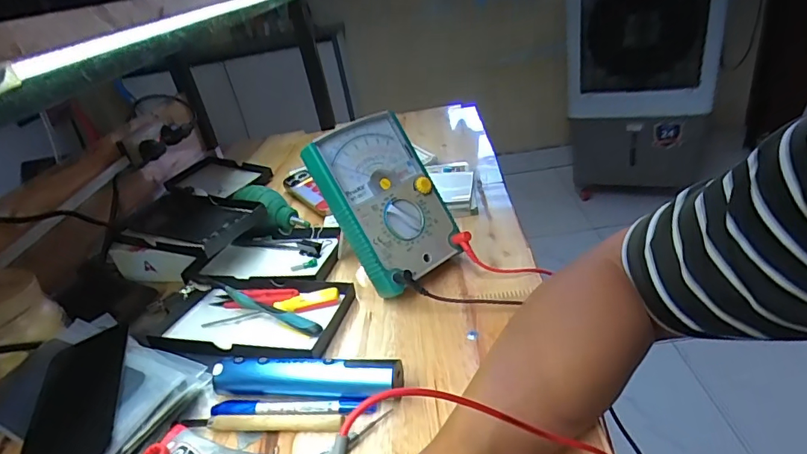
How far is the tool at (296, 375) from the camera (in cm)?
37.9
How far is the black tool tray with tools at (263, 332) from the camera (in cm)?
46.7
